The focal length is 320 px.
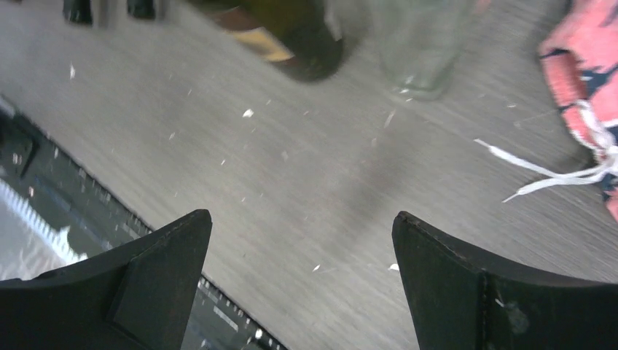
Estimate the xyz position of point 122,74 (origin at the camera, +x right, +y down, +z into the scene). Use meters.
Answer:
(-0.237, -0.136, 0.405)

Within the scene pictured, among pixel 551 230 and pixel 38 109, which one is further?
pixel 38 109

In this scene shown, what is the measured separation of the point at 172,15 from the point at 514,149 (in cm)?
39.9

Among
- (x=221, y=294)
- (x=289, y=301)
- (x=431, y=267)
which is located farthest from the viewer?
(x=221, y=294)

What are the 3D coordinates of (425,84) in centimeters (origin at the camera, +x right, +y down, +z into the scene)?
(11.4, -8.9, 29.6)

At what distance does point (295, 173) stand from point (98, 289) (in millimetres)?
274

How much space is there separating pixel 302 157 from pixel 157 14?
0.844 feet

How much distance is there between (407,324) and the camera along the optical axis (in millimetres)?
310

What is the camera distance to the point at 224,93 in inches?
14.23

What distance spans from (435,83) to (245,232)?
0.822 ft

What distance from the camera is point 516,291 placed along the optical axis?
0.063 m

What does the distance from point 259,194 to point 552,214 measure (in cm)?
27.8

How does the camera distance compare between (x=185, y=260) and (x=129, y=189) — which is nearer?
(x=185, y=260)

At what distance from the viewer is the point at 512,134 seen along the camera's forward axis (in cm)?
27.7

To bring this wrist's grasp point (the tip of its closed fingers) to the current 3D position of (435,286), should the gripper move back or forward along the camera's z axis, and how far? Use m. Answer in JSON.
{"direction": "back", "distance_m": 0.048}

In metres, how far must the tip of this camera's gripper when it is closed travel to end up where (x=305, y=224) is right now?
0.191

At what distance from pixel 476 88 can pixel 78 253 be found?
1.739ft

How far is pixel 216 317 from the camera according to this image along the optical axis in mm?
376

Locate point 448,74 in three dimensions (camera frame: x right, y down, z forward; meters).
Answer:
(0.133, -0.097, 0.290)

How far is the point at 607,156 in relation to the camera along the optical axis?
0.767ft

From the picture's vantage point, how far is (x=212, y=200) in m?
0.372

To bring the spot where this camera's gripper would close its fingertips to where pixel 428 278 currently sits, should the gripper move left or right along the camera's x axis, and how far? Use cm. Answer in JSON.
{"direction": "right", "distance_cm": 4.5}

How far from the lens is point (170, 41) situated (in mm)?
380

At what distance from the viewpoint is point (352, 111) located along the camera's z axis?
0.319 metres

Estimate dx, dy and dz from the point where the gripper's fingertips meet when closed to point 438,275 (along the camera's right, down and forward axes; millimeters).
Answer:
(45, 13, -50)

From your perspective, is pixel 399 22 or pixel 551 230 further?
pixel 399 22

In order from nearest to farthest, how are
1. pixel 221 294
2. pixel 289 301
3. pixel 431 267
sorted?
pixel 431 267
pixel 289 301
pixel 221 294
